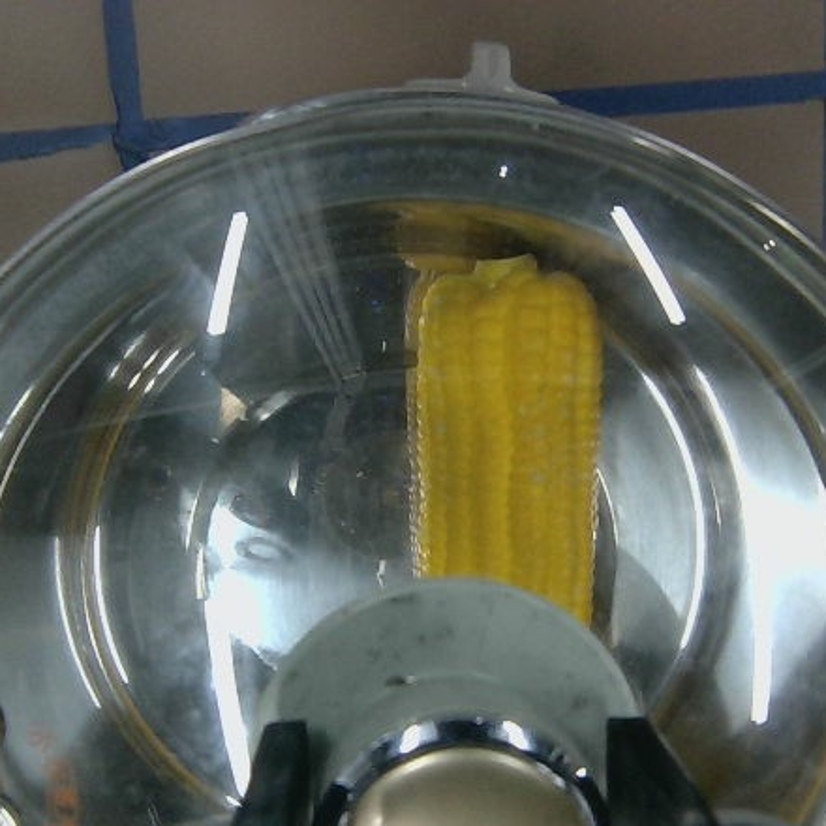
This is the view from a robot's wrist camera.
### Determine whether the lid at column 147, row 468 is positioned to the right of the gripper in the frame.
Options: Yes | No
No

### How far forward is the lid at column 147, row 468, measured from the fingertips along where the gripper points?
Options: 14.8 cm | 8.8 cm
8.8 cm

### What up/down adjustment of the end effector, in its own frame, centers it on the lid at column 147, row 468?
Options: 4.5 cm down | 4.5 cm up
4.5 cm up

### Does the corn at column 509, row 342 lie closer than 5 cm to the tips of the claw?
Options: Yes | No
No

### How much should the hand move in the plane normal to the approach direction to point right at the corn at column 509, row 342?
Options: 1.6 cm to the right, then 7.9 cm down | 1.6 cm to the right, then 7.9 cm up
1.6 cm to the right, then 7.9 cm up

